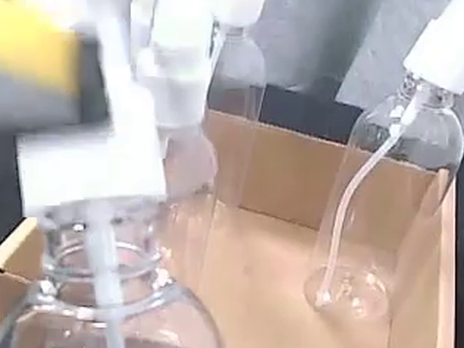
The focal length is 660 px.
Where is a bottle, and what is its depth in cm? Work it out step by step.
Pixel: (404, 151)
Opposite edges: (362, 116), (463, 154)
Span in the image = sqrt((463 - 362)^2 + (154 - 116)^2) = 108 px
Physical span: about 3.9 cm
Depth = focal length * physical span / span in the image = 660 * 3.9 / 108 = 23.8 cm
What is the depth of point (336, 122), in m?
0.419
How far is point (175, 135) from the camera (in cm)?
20.8
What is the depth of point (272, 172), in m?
0.320
